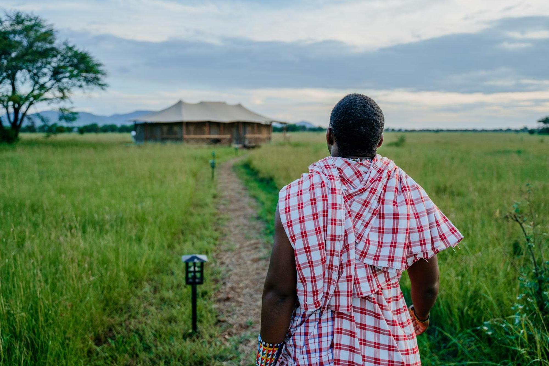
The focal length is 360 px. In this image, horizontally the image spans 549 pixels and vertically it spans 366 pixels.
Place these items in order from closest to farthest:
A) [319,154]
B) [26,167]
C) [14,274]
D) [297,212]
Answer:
[297,212], [14,274], [26,167], [319,154]

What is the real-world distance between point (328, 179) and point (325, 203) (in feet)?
0.30

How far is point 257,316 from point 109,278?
154 cm

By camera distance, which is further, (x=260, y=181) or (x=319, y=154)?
(x=319, y=154)

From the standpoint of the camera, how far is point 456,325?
2.84m

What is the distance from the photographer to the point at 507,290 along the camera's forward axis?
3.03 meters

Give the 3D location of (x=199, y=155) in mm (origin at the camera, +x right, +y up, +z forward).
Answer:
(-3428, 1258, 16328)

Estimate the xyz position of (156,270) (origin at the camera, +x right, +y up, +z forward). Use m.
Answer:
(-1.42, -1.05, 4.30)

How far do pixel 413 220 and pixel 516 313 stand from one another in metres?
1.62

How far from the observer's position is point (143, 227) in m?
5.31

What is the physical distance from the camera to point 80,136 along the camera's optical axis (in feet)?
143

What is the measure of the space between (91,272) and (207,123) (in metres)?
24.9

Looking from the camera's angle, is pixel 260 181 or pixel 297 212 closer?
pixel 297 212

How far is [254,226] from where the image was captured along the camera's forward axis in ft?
21.4

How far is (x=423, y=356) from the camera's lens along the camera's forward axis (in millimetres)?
2652

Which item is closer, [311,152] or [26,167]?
[26,167]

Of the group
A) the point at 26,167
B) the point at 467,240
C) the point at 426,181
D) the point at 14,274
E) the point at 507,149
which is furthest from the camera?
the point at 507,149

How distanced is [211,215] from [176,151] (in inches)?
424

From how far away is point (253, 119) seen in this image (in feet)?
100

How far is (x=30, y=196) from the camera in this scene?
631 centimetres

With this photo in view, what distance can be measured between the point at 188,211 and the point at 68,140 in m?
23.2

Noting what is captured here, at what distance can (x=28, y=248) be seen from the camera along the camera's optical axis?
3713 millimetres

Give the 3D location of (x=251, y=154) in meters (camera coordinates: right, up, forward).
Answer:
(-1.07, 1.31, 16.69)
